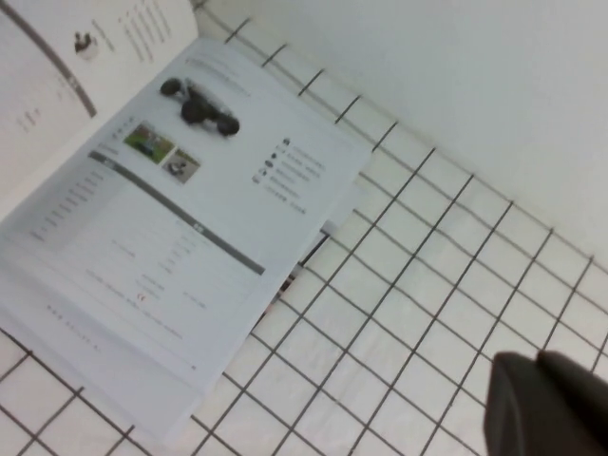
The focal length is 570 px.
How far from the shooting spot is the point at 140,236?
0.480 meters

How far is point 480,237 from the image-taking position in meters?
0.570

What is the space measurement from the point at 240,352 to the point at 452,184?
279 millimetres

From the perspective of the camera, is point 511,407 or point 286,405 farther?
point 286,405

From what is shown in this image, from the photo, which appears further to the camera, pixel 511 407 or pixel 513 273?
pixel 513 273

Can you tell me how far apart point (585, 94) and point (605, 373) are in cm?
25.4

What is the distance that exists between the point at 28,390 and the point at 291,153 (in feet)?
0.985

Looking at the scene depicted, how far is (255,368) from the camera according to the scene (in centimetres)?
46.8

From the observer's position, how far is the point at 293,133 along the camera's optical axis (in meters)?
0.565

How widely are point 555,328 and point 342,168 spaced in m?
0.250

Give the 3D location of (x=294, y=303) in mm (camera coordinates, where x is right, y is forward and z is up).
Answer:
(-7, 498, -55)

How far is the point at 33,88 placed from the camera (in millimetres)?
453

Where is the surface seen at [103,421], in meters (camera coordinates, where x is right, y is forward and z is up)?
(-0.146, 0.427, -0.133)

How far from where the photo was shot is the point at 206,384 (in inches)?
17.66

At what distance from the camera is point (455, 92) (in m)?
0.538

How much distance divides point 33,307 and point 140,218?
10.7 cm

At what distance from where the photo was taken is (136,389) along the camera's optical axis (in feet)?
1.431

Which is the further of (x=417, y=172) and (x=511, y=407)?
(x=417, y=172)

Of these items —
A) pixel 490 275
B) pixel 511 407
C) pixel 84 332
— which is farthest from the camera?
pixel 490 275

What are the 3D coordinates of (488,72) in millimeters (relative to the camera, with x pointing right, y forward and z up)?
(161, 502, 145)

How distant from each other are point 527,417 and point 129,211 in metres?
0.437

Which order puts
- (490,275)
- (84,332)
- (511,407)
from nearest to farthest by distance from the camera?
1. (511,407)
2. (84,332)
3. (490,275)

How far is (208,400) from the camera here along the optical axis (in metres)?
0.448
